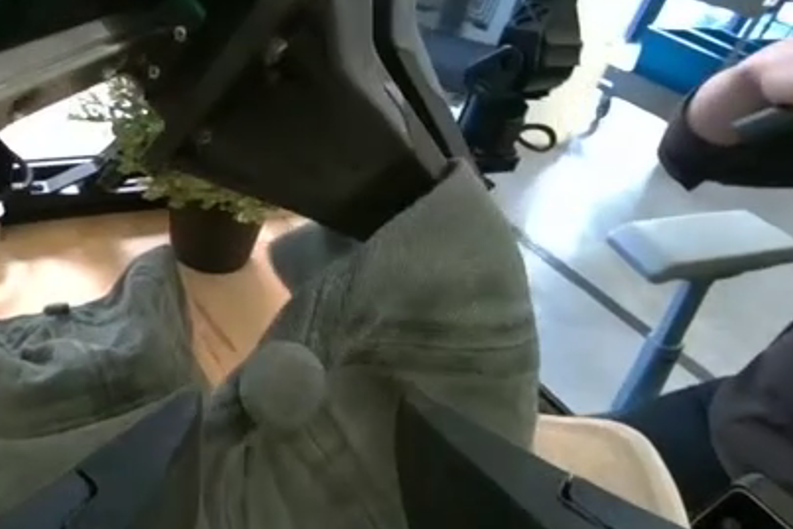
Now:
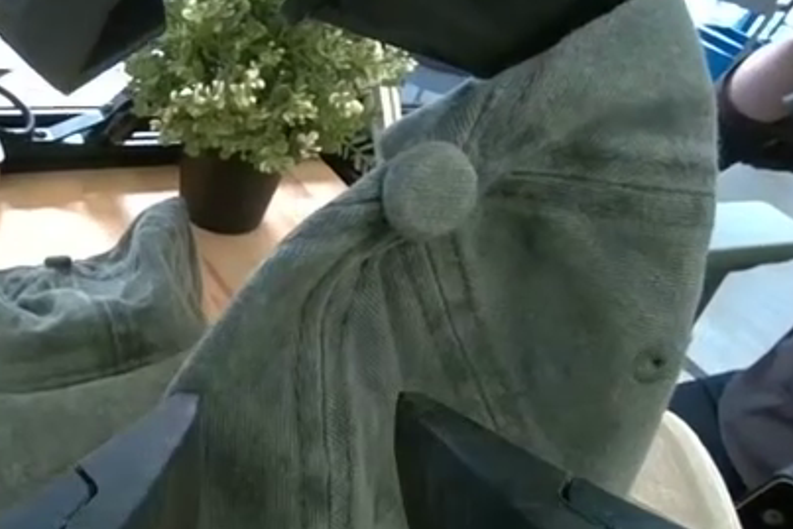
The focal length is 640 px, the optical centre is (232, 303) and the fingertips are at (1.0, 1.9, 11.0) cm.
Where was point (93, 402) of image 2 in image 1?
[91, 442]
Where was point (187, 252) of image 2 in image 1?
[176, 296]
